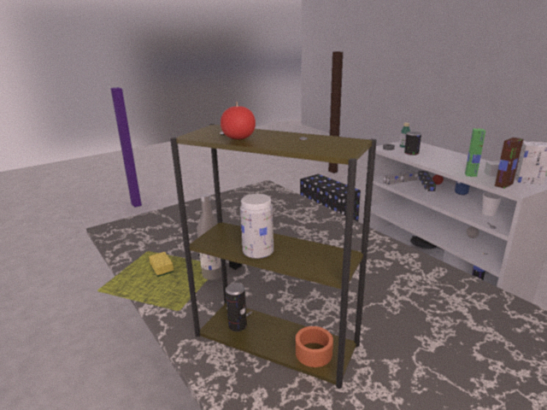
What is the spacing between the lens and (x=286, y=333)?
1.133 metres

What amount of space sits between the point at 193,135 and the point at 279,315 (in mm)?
605

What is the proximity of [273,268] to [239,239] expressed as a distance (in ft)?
0.540

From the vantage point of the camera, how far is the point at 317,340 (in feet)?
3.581

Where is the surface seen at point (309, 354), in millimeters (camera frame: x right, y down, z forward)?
(90, 370, 1005)

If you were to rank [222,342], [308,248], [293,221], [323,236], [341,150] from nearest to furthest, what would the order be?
[341,150] → [308,248] → [222,342] → [323,236] → [293,221]

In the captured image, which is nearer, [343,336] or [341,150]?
[341,150]

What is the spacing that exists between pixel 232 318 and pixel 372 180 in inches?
21.42

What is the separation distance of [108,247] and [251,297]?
0.687 m

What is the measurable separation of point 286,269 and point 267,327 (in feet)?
1.031

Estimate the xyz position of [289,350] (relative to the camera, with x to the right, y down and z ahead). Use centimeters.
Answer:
(4.2, 38.6, 107.3)

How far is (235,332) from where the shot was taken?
44.90 inches

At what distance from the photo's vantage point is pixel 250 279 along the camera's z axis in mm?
1398

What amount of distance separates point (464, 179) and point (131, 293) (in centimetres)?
141.9

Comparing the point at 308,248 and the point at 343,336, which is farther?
the point at 308,248

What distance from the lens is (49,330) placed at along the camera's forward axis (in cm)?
225.1

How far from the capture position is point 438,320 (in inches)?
46.64

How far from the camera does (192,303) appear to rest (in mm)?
1097

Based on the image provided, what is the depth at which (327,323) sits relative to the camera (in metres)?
1.185

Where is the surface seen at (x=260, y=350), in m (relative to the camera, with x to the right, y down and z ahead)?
(-0.035, 0.387, 1.075)

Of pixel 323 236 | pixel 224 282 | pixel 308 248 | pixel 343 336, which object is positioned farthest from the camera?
pixel 323 236

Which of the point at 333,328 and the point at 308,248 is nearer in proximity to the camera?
the point at 308,248

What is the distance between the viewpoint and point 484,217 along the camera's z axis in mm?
1803
